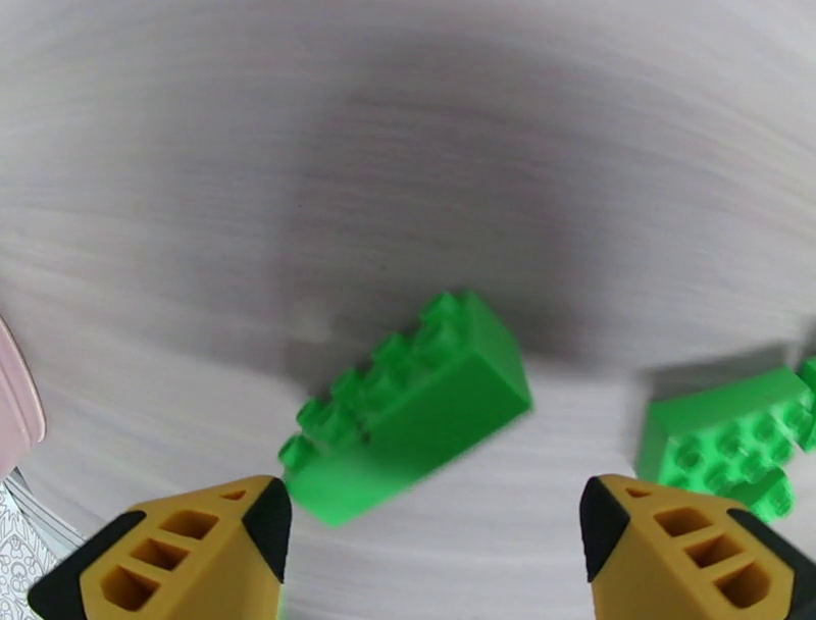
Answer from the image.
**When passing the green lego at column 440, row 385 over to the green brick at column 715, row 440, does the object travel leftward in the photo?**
No.

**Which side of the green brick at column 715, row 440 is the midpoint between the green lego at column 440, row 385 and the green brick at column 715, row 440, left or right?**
Left.

